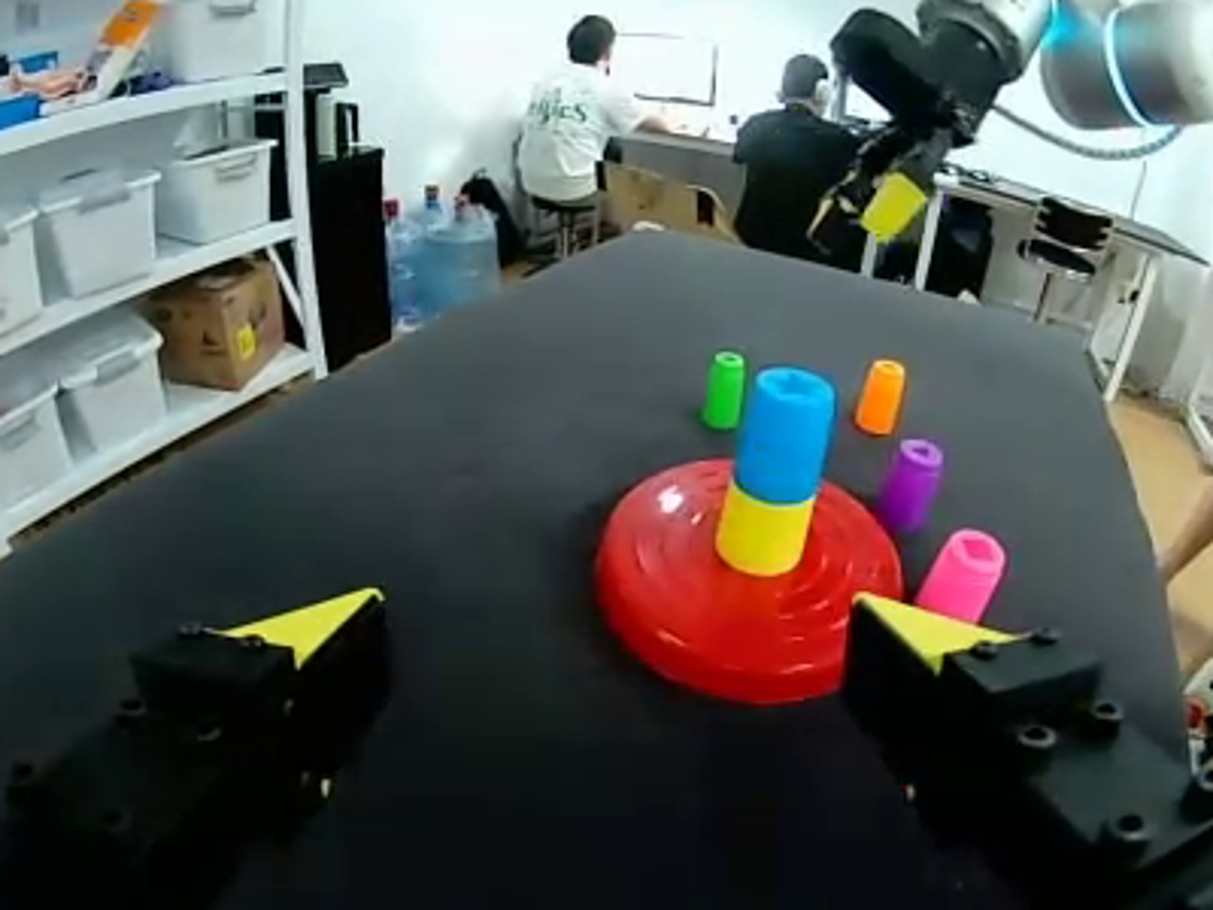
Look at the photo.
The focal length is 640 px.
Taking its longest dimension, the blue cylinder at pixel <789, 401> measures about 64 millimetres.
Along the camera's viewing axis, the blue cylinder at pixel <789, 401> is 281 millimetres out.
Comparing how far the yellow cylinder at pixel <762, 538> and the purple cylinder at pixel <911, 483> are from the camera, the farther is the purple cylinder.
